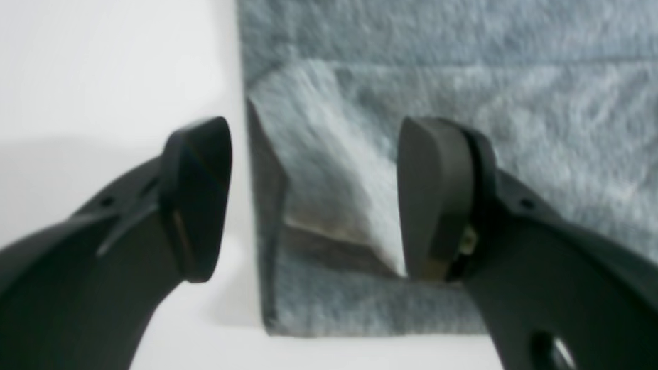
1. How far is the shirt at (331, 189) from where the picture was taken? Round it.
It's roughly 0.16 m from the lens.
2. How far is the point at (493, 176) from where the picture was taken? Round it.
It's roughly 0.08 m from the lens.
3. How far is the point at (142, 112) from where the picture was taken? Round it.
It's roughly 0.15 m from the lens.
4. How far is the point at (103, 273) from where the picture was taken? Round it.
It's roughly 0.07 m from the lens.
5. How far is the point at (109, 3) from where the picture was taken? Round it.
It's roughly 0.14 m from the lens.
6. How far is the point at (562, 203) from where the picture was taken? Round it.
It's roughly 0.17 m from the lens.
